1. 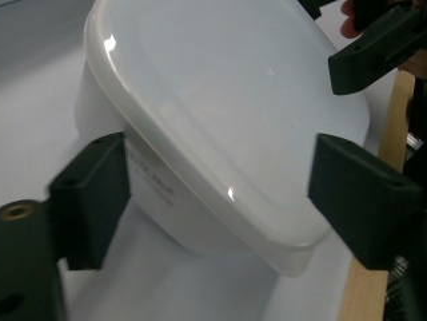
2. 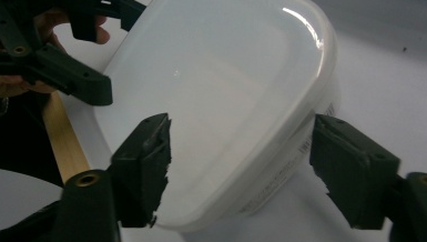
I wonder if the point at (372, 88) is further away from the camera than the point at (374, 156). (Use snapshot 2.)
Yes
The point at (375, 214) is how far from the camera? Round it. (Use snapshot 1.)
Approx. 7 cm
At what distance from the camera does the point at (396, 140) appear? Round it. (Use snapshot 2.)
Approx. 13 cm
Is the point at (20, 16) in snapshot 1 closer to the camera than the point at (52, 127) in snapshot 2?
Yes
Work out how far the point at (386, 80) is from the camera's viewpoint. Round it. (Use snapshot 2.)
Approx. 14 cm
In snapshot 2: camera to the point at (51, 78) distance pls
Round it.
Approx. 13 cm
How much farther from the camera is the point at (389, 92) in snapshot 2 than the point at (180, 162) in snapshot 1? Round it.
4 cm
